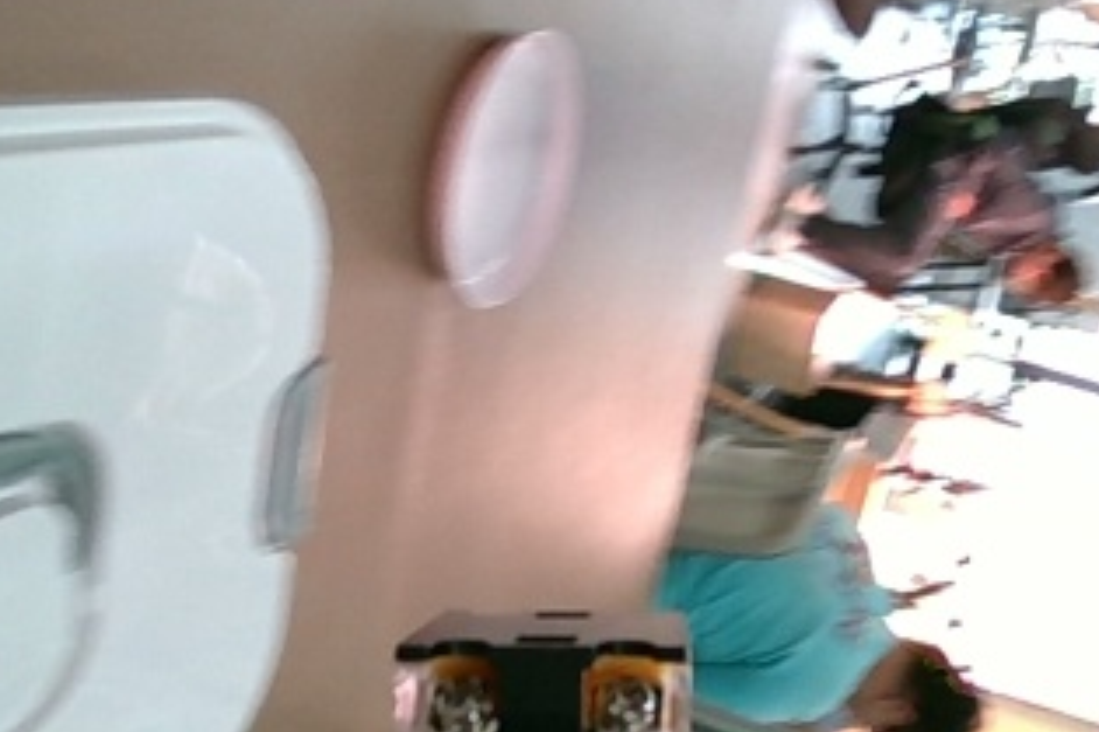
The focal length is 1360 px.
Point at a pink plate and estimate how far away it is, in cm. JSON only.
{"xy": [505, 155], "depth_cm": 87.9}
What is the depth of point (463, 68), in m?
0.804
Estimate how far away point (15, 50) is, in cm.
47.9
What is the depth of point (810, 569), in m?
2.146
